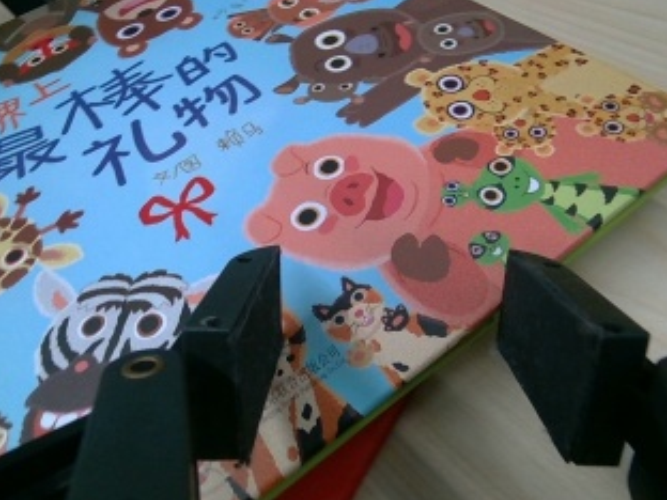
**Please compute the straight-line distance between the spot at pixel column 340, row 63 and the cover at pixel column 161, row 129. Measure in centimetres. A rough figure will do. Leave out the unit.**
7

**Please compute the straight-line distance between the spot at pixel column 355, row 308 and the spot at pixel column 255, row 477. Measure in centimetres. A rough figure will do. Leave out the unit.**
4

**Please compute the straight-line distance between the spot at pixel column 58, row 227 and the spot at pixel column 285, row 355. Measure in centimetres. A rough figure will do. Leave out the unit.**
9

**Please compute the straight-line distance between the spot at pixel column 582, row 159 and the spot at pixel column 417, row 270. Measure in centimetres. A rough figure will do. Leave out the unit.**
6

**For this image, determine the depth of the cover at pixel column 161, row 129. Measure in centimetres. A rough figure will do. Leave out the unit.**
17

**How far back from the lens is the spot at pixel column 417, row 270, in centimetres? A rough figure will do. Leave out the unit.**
11

